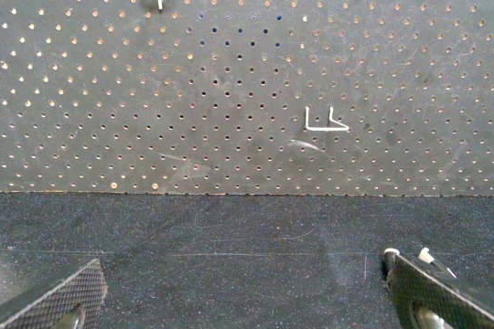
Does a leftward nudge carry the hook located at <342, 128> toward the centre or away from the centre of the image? toward the centre
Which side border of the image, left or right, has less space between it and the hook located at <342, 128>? right
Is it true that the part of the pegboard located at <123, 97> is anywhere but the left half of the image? no
